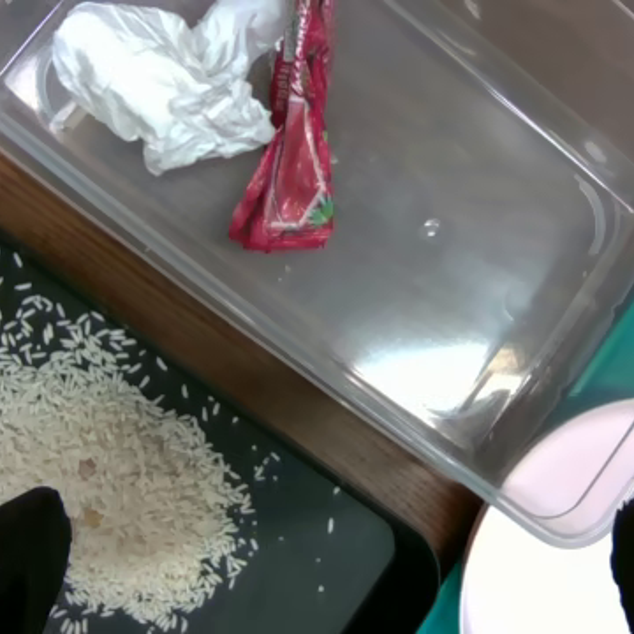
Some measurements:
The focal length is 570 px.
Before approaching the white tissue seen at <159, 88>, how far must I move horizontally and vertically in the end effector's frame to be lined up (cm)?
Left 7 cm and up 6 cm.
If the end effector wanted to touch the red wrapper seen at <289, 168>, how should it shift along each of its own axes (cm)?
Left 2 cm, up 2 cm and forward 18 cm.
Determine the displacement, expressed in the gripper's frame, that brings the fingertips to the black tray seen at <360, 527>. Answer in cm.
Right 1 cm, down 14 cm and forward 14 cm.
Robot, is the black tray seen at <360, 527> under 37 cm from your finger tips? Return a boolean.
True
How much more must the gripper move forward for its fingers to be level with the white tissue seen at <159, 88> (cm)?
Approx. 17 cm.
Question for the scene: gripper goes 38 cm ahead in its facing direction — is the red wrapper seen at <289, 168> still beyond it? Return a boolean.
False
